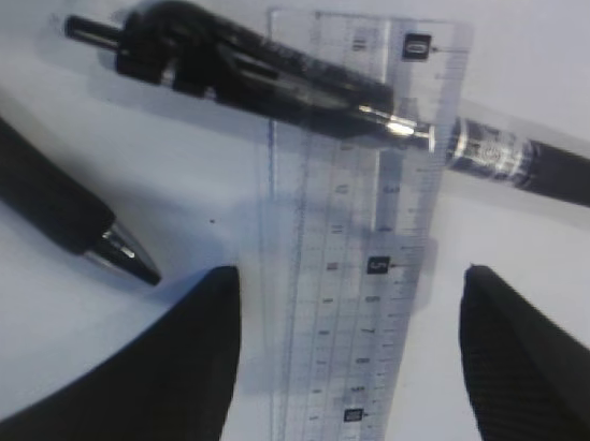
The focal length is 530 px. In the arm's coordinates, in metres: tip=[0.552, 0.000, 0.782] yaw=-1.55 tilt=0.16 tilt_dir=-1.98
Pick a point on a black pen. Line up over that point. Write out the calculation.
Black pen: at (319, 87)
Spot straight below the gripper: (348, 289)
Gap right in the image ≈ -0.007 m
Gap up in the image ≈ 0.051 m
Image right, in the arm's axes = (cos(yaw), sin(yaw)) = (cos(-1.55), sin(-1.55)) = (0.021, -1.000)
Image up, in the arm's axes = (-sin(yaw), cos(yaw)) = (1.000, 0.021)
Move = gap right × image right + gap up × image up = -0.007 × (0.021, -1.000) + 0.051 × (1.000, 0.021) = (0.051, 0.008) m
Goal = tip + move = (0.552, 0.000) + (0.051, 0.008) = (0.603, 0.008) m
Distance to move = √(0.051² + 0.008²) = 0.052 m
Lined up before moving (within 0.02 m)? 0.052 ≥ 0.02, so no
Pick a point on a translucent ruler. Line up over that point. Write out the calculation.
Translucent ruler: at (351, 247)
Spot straight below the gripper: (348, 289)
Gap right in the image ≈ 0.001 m
Gap up in the image ≈ 0.012 m
Image right, in the arm's axes = (cos(yaw), sin(yaw)) = (cos(-1.55), sin(-1.55)) = (0.021, -1.000)
Image up, in the arm's axes = (-sin(yaw), cos(yaw)) = (1.000, 0.021)
Move = gap right × image right + gap up × image up = 0.001 × (0.021, -1.000) + 0.012 × (1.000, 0.021) = (0.012, -0.001) m
Goal = tip + move = (0.552, 0.000) + (0.012, -0.001) = (0.564, -0.001) m
Distance to move = √(0.012² + (-0.001)²) = 0.012 m
Lined up before moving (within 0.02 m)? 0.012 < 0.02, so yes
